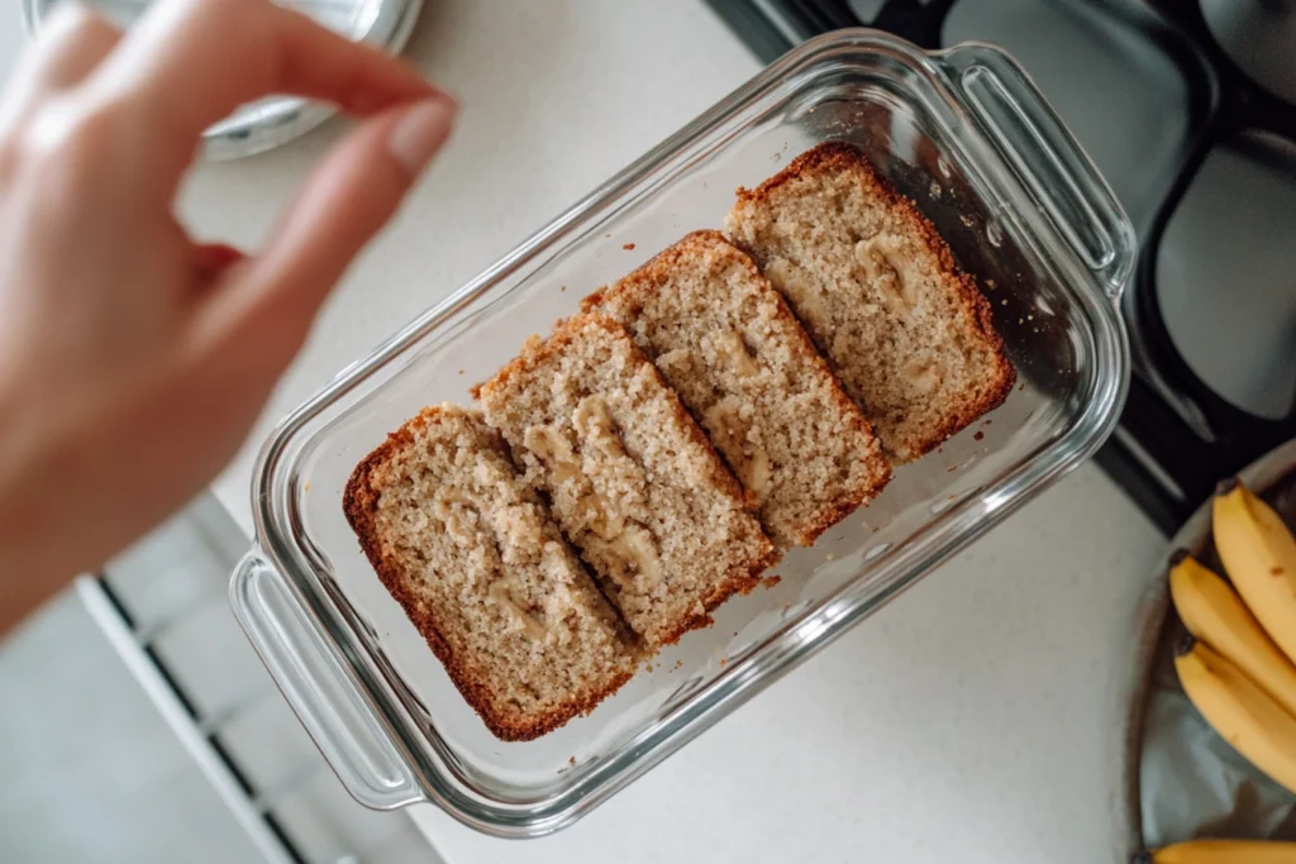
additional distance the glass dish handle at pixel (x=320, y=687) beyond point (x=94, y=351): 4.8 in
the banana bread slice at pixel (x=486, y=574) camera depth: 16.0 in
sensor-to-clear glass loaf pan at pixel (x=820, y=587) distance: 16.5 in
